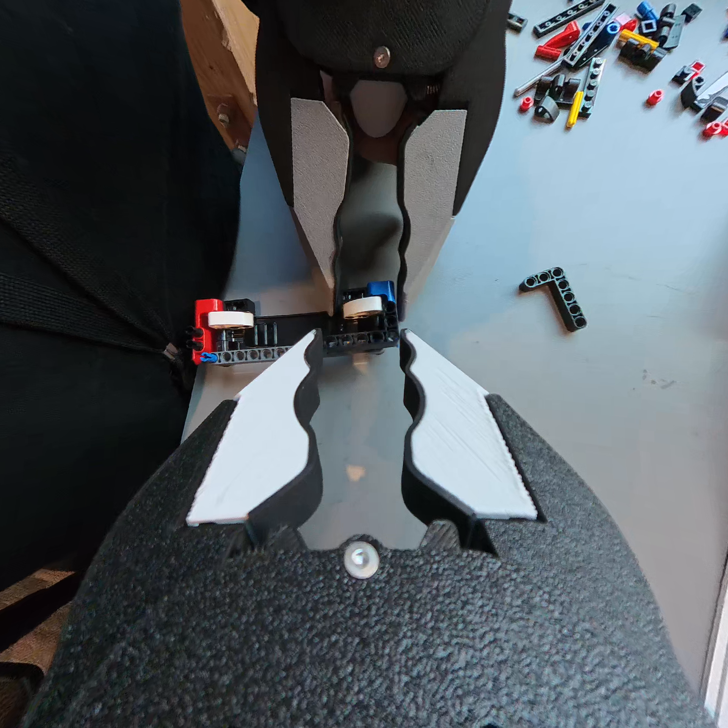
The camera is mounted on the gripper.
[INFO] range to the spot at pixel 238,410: 8.9 centimeters.
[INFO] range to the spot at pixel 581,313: 17.6 centimeters.
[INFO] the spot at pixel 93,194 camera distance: 12.5 centimeters.
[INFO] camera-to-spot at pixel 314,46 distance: 11.0 centimeters.
